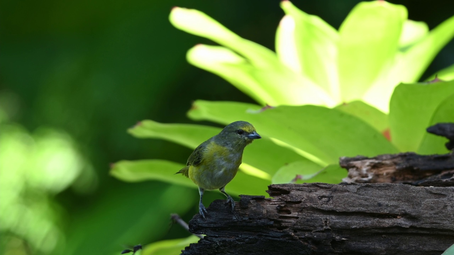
The small green bird at (x=219, y=159) is how far from the camera (cm)?
Answer:
44.9
The sunlit leaf at (x=302, y=127) is how far from the camera (cm)?
Answer:
45.0
The bromeliad leaf at (x=296, y=172) is how far from the camera (cm)?
Answer:
45.6
The surface at (x=437, y=89) is how far from the camera (cm)?
Answer:
42.8
The surface at (x=342, y=95) is how far from the camera (cm)?
Answer:
50.2
The surface at (x=345, y=60) is how far from the camera (cm)?
Answer:
48.4
If you measured straight from the bromeliad leaf at (x=296, y=172) to the surface at (x=342, y=95) with a ruler, what would you get (cm)?
Answer:
8.4
